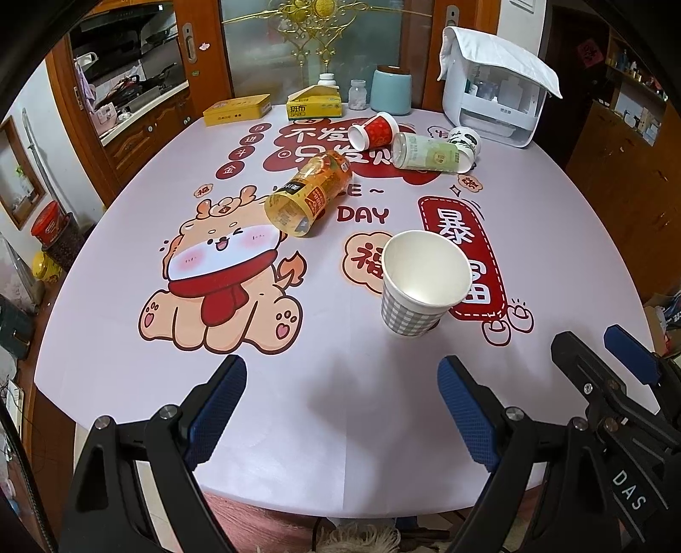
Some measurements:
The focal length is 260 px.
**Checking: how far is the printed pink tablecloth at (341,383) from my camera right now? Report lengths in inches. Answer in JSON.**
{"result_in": 8.8}

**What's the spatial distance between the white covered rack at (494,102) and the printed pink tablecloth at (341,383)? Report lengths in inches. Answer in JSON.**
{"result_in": 26.8}

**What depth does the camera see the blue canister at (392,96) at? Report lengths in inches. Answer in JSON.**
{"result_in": 20.6}

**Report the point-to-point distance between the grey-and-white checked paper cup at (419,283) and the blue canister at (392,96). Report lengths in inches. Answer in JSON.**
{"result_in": 22.8}

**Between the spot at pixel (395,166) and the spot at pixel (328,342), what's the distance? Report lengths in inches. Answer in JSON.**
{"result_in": 12.7}

